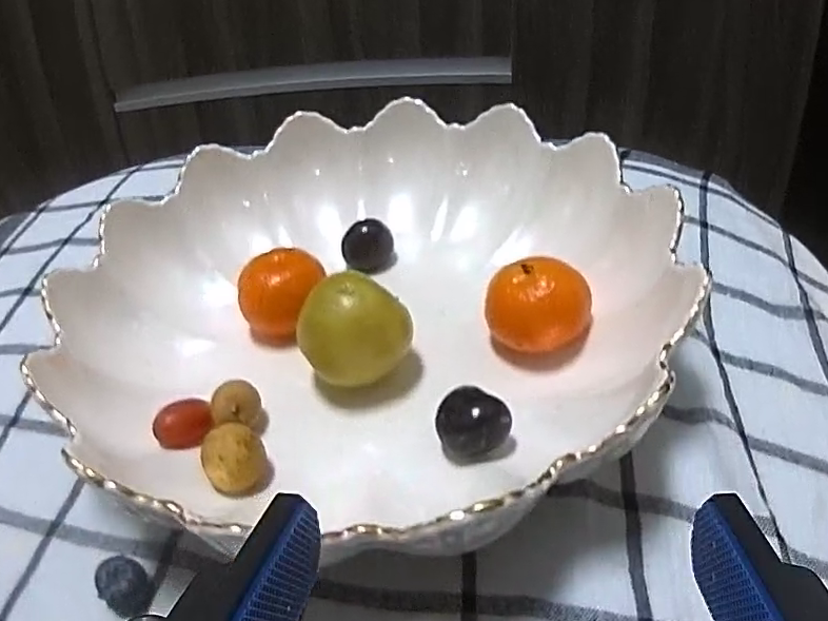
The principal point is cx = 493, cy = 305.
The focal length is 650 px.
how far is the dark grape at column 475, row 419 from the camera along each axis (x right, y down, z forward)? give three numbers in centimeters.
Answer: [-1.1, 3.4, 23.4]
